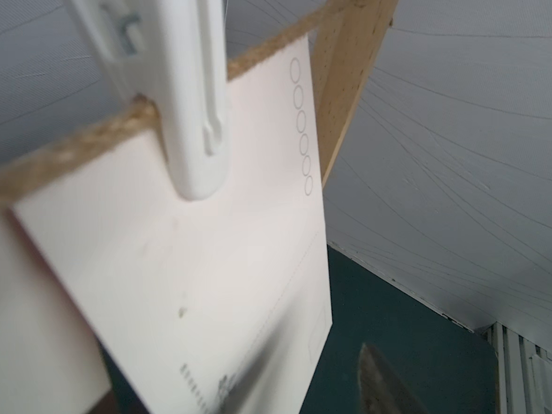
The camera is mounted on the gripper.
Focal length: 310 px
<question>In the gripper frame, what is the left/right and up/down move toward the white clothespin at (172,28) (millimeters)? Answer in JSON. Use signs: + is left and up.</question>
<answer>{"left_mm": 16, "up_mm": 87}</answer>
